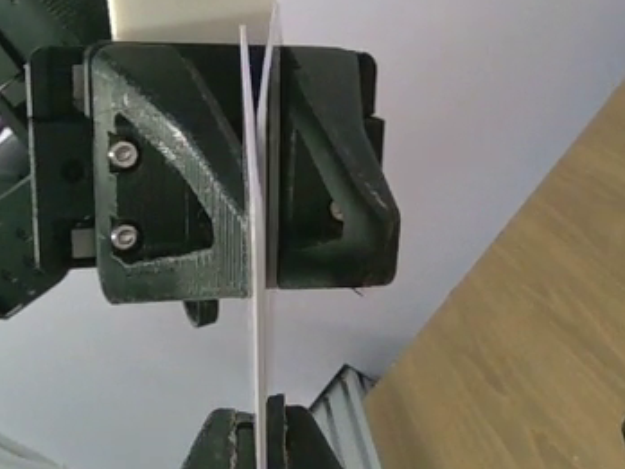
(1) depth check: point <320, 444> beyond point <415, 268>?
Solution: nope
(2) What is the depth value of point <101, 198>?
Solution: 17.3 cm
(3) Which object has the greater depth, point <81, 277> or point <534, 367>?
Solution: point <81, 277>
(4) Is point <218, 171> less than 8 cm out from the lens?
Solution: nope
